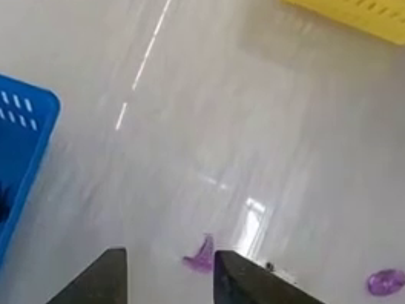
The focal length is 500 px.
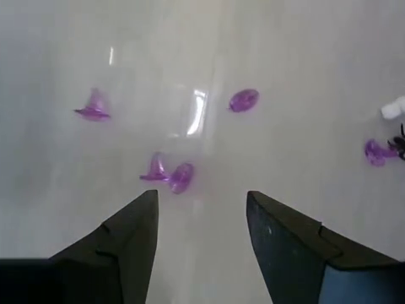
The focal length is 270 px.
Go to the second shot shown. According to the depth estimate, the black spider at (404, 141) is 24.3 centimeters from the camera.
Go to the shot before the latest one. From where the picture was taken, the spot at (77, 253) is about 29.3 centimeters away.
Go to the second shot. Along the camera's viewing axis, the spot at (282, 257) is 7.9 centimeters out.
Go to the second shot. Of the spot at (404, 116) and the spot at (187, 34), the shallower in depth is the spot at (187, 34).
